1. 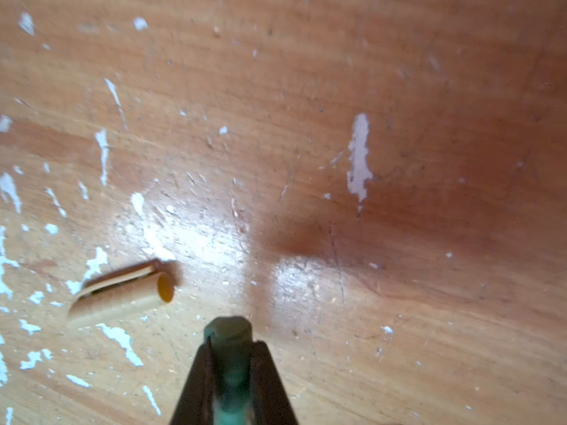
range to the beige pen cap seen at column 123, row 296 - 126 mm.
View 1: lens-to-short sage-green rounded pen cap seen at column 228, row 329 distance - 88 mm.
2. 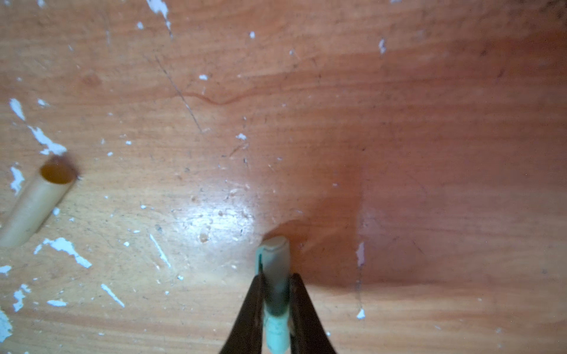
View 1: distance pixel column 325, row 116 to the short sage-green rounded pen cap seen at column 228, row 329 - 72 mm.
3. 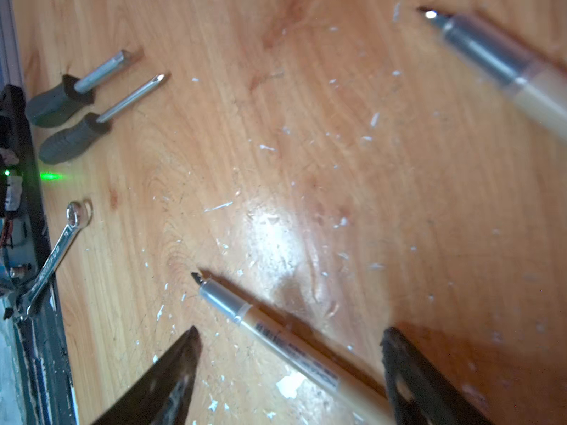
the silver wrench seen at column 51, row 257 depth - 230 mm.
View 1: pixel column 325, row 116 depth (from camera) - 106 mm.
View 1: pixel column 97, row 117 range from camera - 111 mm.
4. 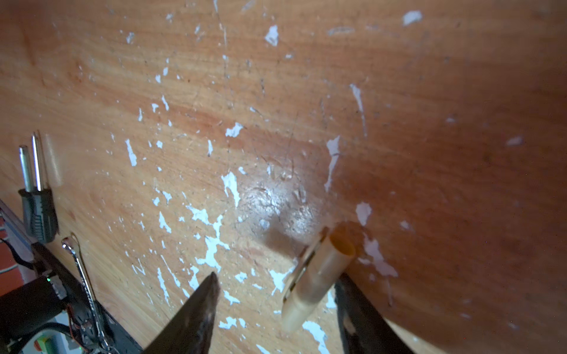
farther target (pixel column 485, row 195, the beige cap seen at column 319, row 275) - The beige cap seen at column 319, row 275.
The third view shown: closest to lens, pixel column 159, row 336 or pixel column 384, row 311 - Pixel column 384, row 311.
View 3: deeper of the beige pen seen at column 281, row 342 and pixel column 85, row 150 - Pixel column 85, row 150.
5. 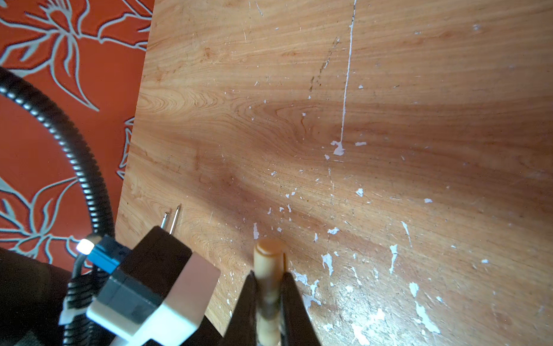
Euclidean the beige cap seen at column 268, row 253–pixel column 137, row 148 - 553 mm.
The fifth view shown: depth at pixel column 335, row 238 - 202 mm.
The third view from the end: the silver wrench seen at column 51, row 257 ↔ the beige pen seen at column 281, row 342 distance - 247 mm.
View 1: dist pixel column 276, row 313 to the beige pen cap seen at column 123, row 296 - 69 mm.
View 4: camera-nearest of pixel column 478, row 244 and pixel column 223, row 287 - Pixel column 478, row 244.
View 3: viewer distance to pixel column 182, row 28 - 150 mm.
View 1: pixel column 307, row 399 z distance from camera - 149 mm.
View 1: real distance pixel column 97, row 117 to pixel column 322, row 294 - 116 mm.
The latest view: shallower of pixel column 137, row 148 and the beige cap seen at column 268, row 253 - The beige cap seen at column 268, row 253.
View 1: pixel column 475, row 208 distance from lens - 113 mm.
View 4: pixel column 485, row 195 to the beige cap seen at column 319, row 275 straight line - 65 mm.
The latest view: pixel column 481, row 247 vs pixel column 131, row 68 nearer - Pixel column 481, row 247.
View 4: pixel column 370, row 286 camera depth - 90 mm.
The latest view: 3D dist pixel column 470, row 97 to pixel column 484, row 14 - 59 mm.
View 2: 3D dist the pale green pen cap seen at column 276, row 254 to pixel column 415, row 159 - 69 mm.
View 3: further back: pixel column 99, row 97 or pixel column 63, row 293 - Pixel column 63, row 293.
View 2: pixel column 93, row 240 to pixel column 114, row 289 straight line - 33 mm.
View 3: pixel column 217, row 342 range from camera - 142 mm.
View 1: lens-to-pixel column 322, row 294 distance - 130 mm.
